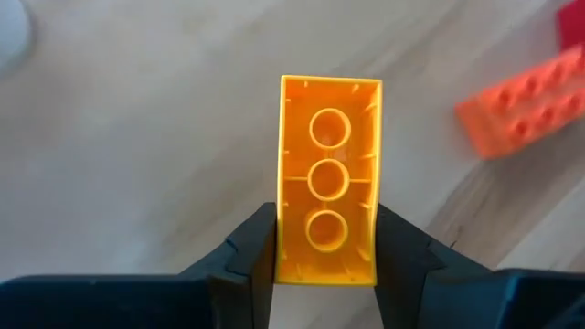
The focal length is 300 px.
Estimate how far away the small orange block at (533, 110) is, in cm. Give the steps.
Real size ≈ 3.1 cm
Edges: (517, 77), (546, 135)
Size in the image = √((546 − 517)² + (135 − 77)²) = 65 px
Depth = focal length × real size ÷ size in the image = 300 × 3.1 ÷ 65 = 14.3 cm
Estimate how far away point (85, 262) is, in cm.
13.1
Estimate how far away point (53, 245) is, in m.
0.131
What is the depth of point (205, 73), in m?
0.147
